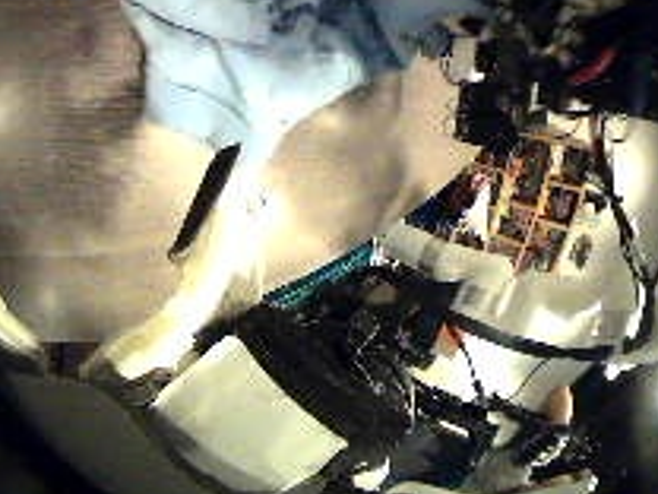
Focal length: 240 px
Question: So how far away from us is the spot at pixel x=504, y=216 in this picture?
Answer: 2097 millimeters

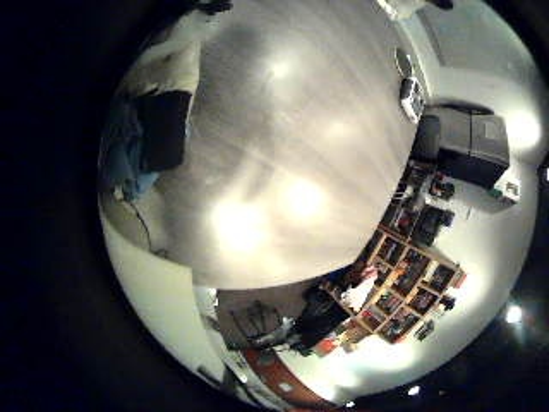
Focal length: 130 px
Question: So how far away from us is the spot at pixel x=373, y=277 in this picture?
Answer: 1146 millimeters

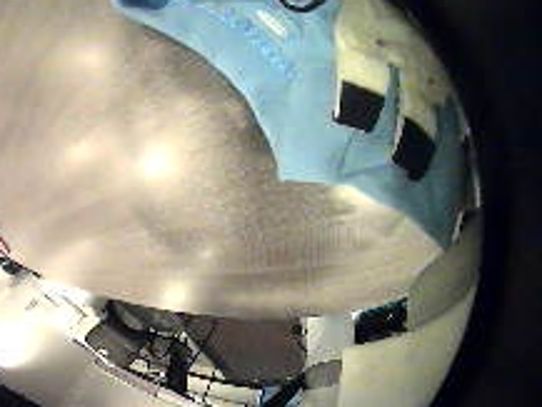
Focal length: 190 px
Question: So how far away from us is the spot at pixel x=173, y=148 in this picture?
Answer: 138 millimeters

